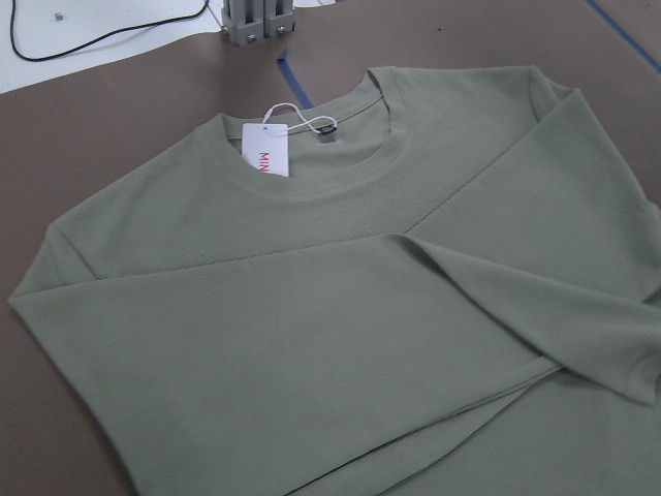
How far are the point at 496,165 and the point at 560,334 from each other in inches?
6.42

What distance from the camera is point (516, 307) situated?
0.381 m

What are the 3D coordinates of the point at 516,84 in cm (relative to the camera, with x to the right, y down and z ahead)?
(19.2, -17.2, 49.6)

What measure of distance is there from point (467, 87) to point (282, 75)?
0.188 meters

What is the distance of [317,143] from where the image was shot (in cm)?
43.7

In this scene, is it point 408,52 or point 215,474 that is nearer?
point 215,474

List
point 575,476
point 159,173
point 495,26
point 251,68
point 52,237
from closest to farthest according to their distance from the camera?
point 575,476
point 52,237
point 159,173
point 251,68
point 495,26

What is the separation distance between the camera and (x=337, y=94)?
468 mm

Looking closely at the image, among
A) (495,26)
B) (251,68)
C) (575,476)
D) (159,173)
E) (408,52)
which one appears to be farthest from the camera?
(495,26)

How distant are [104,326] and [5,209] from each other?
0.132 meters

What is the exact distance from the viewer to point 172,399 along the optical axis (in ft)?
1.062

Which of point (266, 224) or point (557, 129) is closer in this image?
point (266, 224)

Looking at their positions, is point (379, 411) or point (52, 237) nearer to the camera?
point (379, 411)

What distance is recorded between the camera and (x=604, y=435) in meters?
0.344

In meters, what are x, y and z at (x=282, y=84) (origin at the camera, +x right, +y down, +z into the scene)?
(-0.047, -0.161, 0.466)

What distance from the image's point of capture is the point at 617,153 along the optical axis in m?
0.469

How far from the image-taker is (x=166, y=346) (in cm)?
34.1

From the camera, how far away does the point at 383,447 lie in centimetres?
32.3

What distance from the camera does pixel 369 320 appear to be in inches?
14.40

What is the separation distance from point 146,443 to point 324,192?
234 mm

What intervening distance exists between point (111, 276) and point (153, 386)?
0.091 meters

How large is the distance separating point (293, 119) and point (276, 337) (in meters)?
0.209

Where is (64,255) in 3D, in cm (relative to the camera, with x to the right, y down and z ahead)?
(-20.1, 0.4, 36.2)
